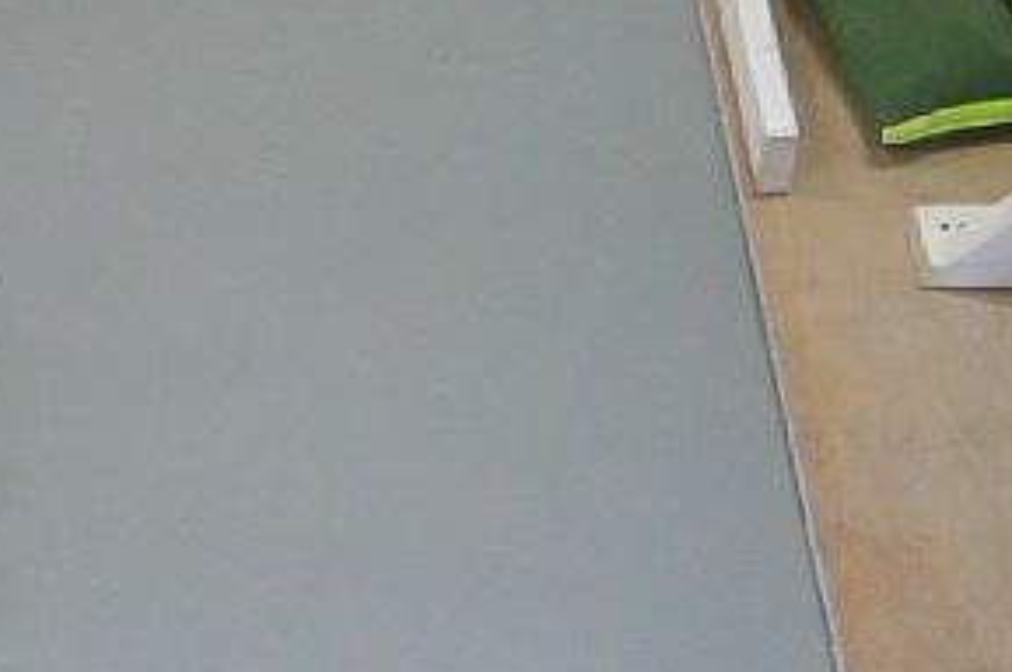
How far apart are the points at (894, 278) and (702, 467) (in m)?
0.29
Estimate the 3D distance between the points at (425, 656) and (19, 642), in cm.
33.9
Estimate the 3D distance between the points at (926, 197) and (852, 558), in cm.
42.9
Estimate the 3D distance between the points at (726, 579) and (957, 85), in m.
0.60
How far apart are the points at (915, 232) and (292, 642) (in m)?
0.73
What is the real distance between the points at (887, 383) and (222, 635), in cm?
64.3
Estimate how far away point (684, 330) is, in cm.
163.0
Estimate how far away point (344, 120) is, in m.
1.81
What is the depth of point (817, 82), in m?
1.82
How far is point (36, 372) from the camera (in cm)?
162.0
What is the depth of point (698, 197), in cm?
175.2
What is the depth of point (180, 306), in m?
1.66
